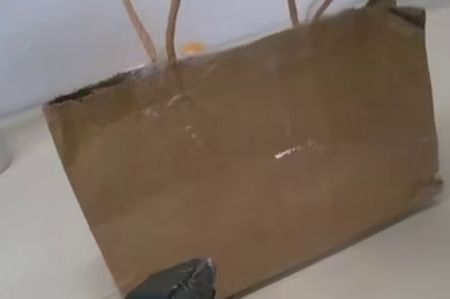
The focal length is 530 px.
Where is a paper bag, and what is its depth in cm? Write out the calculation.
Position in the image: (253, 177)
Opposite edges: (84, 213), (432, 112)
Span in pixels = √((432 - 84)² + (213 - 112)²) = 362 px
Actual span ≈ 19.9 cm
Distance from the camera = focal length · actual span / span in pixels = 530 · 19.9 / 362 = 29.1 cm
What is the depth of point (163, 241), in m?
0.28
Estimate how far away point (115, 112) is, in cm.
26.1
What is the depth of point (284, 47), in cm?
27.6
